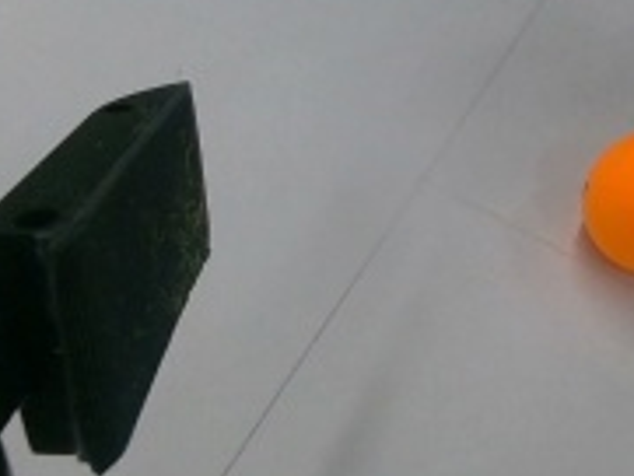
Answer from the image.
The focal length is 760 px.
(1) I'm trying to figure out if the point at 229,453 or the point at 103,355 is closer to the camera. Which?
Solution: The point at 103,355
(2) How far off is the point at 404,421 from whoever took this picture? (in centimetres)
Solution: Around 18.4 cm
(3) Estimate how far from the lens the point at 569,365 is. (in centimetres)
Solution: Around 19.5 cm
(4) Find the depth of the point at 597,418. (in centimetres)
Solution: Around 18.6 cm
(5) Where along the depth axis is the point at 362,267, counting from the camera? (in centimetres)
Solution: Around 20.9 cm
